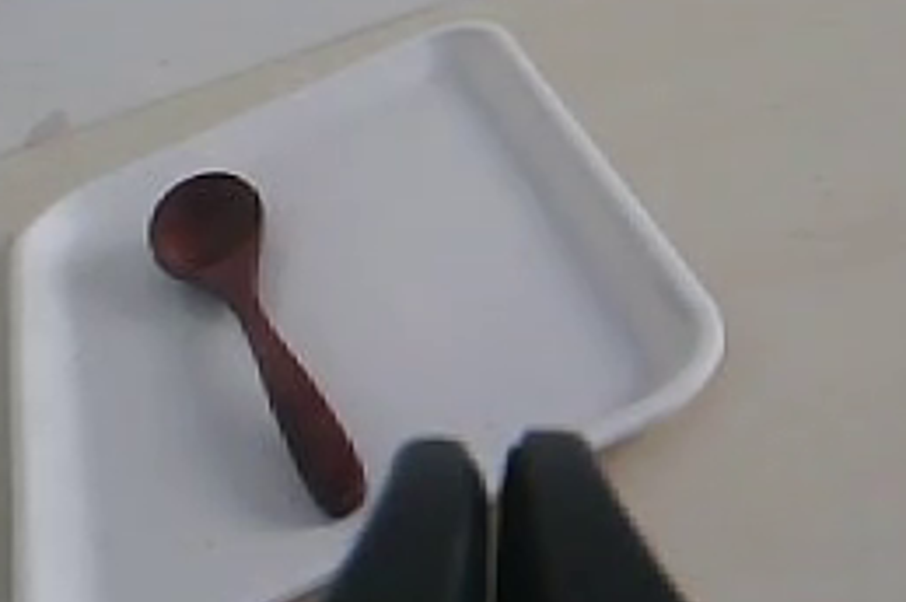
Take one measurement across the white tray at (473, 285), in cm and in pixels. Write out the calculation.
Actual size ≈ 19.5 cm
Opposite edges: (17, 476), (621, 183)
Apparent size = √((621 - 17)² + (476 - 183)²) = 671 px
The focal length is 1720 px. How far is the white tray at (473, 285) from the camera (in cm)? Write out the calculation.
Distance = focal length × actual size / apparent size = 1720 × 19.5 / 671 = 50.0 cm
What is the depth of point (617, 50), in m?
0.615
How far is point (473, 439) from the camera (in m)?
0.454
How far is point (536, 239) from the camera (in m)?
0.525
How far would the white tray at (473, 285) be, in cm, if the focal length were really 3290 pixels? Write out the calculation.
Distance = focal length × actual size / apparent size = 3290 × 19.5 / 671 = 95.6 cm
